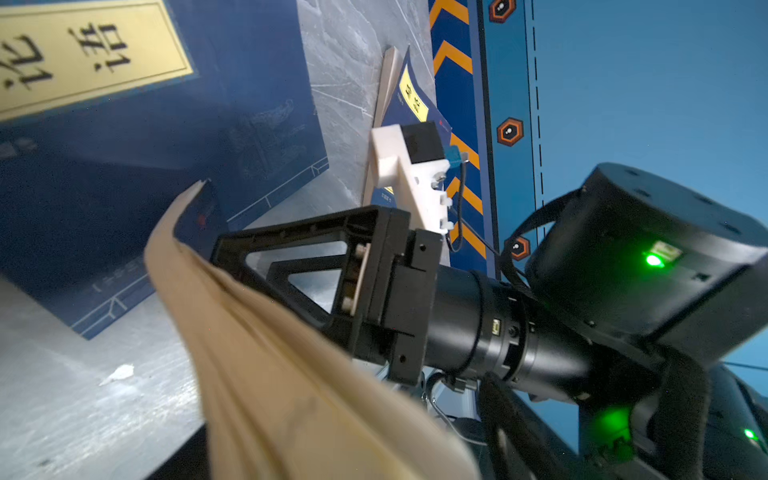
Q1. Please tell me the depth of the yellow label at [81, 51] as seen from the camera.
A1. 11.4 centimeters.

Q2. What translation, sideways and vertical only, points the jaws at the yellow label at [81, 51]?
A2. Shift 12.3 centimeters left and 10.2 centimeters up.

